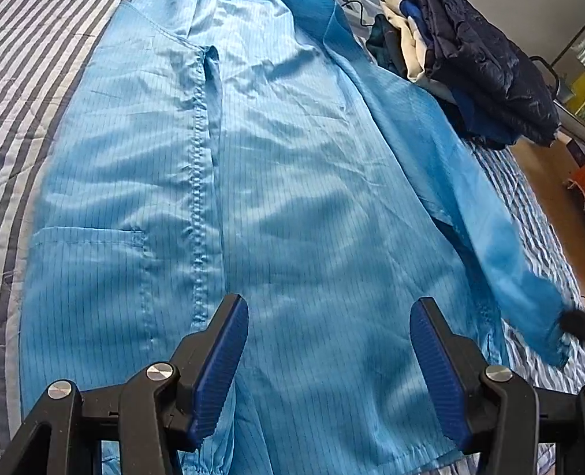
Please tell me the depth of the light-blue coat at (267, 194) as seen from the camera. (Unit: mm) Approx. 318 mm.
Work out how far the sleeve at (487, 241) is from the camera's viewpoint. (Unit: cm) Approx. 30 cm.
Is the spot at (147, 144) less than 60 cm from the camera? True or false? True.
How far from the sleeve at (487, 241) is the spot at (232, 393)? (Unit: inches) Approx. 10 in.
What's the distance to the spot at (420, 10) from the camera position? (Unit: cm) Approx. 47 cm.
